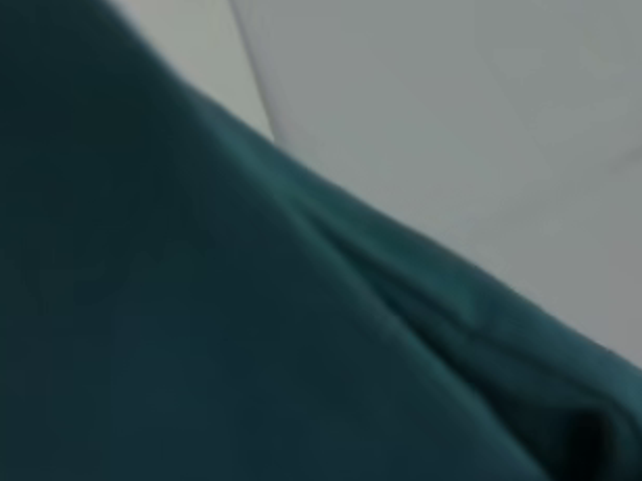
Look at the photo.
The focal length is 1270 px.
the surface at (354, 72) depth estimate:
103 cm
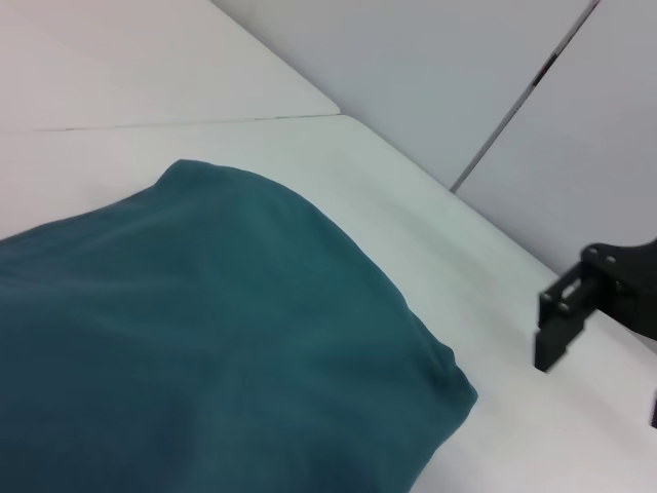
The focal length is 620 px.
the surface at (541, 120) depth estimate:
73 cm
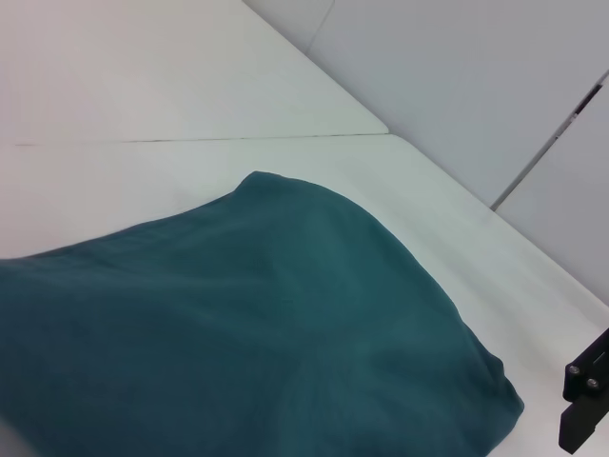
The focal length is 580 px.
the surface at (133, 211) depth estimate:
38 cm
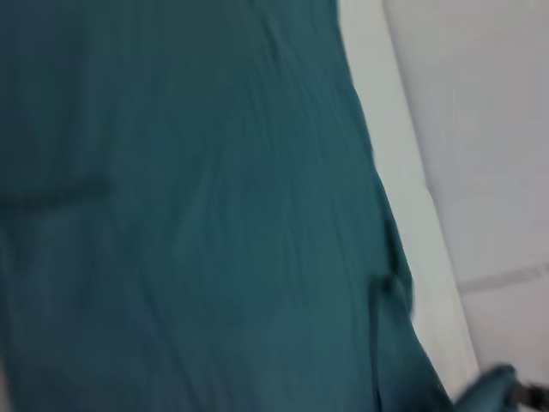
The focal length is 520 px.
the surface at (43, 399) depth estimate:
20 cm
